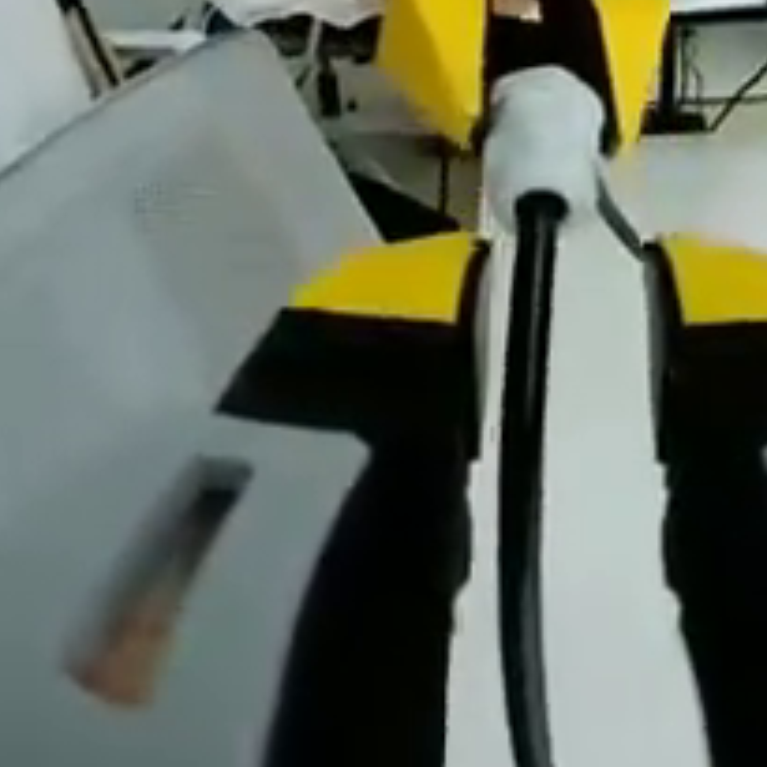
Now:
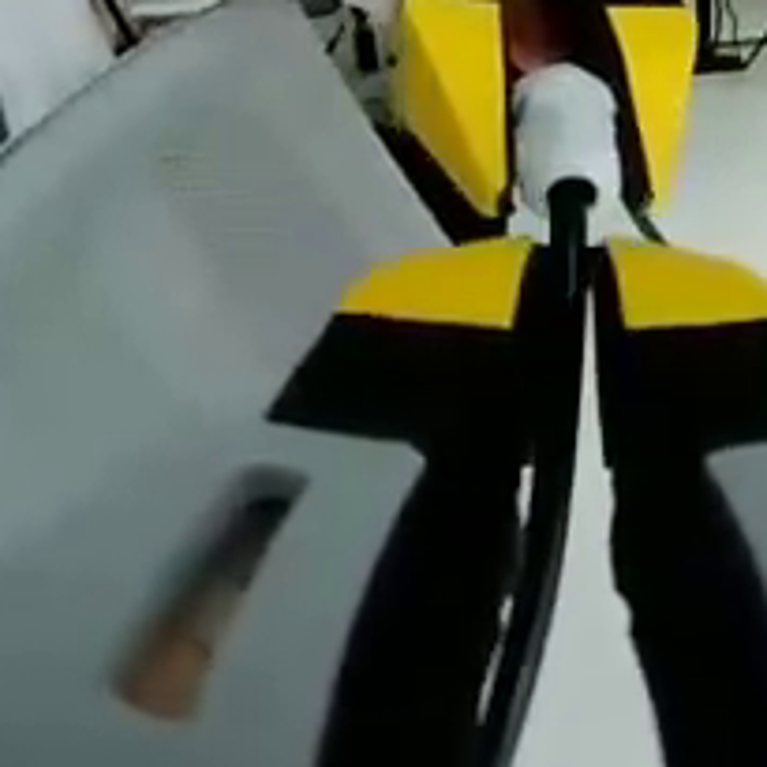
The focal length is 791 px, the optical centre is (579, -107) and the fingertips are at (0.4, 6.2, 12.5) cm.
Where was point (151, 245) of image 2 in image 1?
[121, 279]
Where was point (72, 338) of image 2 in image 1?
[42, 368]
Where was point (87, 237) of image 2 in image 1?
[60, 266]
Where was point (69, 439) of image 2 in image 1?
[34, 463]
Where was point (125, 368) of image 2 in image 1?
[91, 397]
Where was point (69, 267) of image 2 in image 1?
[40, 294]
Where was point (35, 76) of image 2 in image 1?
[15, 114]
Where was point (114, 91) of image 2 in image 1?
[91, 129]
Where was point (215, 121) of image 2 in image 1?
[186, 157]
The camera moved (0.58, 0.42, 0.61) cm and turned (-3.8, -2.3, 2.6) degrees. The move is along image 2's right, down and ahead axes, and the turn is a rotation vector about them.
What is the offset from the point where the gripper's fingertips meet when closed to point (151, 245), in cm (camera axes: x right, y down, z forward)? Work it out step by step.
Match in image 1: (121, 279)
Lens distortion: too large to triangulate
Depth ~ 23.8 cm
Right of the camera ~ -15.7 cm
Down from the camera ~ 12.9 cm
Offset = (right, down, depth) - fingertips = (-15.7, 12.9, 23.8) - (0.4, 6.2, 12.5) = (-16.1, 6.7, 11.3) cm
Between the fingers? no
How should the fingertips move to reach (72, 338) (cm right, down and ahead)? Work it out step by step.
Match in image 1: (42, 368)
Lens distortion: too large to triangulate
Depth ~ 18.9 cm
Right of the camera ~ -16.6 cm
Down from the camera ~ 14.6 cm
Offset = (right, down, depth) - fingertips = (-16.6, 14.6, 18.9) - (0.4, 6.2, 12.5) = (-17.0, 8.4, 6.4) cm
Between the fingers? no
